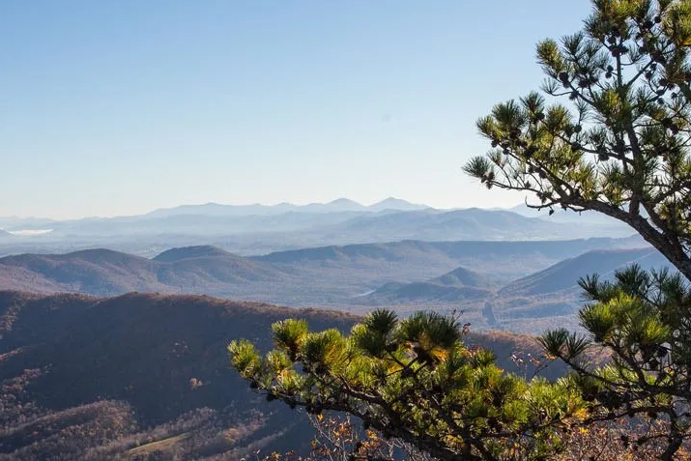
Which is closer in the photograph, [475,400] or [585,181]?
[475,400]

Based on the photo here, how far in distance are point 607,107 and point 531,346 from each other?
6111 cm

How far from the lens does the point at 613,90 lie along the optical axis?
15.9 feet

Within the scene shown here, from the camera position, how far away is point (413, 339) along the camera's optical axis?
4.28 metres

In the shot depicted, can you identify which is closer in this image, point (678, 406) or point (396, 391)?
point (396, 391)

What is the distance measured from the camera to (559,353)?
4.05 m

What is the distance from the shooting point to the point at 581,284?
4.39 meters

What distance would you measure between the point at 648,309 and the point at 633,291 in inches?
19.9

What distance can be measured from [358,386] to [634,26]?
3567 mm

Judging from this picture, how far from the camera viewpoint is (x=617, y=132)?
15.9 feet

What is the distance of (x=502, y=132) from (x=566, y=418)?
2373 millimetres

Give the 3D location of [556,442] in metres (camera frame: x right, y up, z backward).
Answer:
(1.51, -1.52, -4.67)

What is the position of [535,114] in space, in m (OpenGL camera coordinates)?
(1.55, 0.93, -5.50)

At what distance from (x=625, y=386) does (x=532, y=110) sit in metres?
2.41

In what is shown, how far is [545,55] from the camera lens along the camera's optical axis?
5.51 m

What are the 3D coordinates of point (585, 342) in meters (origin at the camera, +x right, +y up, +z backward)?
(1.45, -0.68, -3.97)

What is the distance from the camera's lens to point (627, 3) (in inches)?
209

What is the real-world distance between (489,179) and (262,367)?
2.40 meters

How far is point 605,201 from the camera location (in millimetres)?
5322

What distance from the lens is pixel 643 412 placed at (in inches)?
173
